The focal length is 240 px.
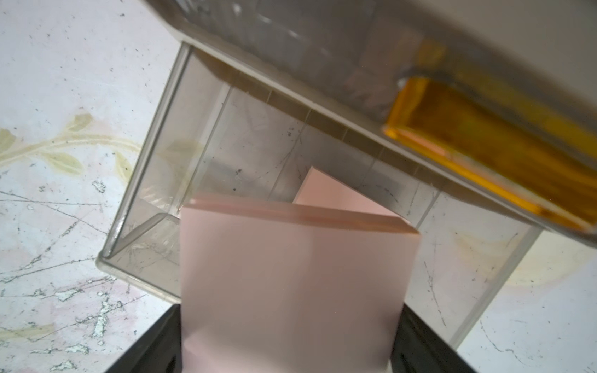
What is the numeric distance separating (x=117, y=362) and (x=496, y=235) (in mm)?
260

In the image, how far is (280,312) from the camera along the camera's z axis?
0.083 m

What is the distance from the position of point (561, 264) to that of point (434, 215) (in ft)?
0.412

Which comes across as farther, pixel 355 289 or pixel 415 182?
pixel 415 182

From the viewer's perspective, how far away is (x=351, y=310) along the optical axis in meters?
0.085

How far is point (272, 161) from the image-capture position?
18.0 cm

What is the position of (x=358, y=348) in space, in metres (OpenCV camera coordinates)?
(0.022, 0.055, 0.091)

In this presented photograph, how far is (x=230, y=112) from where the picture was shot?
6.74 inches

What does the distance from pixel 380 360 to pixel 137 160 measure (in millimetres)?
185

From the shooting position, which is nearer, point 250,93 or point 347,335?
point 347,335

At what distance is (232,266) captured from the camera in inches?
3.05

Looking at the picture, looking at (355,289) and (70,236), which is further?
(70,236)

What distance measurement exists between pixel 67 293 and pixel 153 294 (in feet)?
0.233

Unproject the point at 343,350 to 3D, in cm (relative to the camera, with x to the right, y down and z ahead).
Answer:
(1.6, 5.6, 9.1)

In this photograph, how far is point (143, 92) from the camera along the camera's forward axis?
0.162 meters

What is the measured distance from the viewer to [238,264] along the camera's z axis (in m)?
0.077

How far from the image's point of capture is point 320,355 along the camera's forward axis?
9.0 centimetres
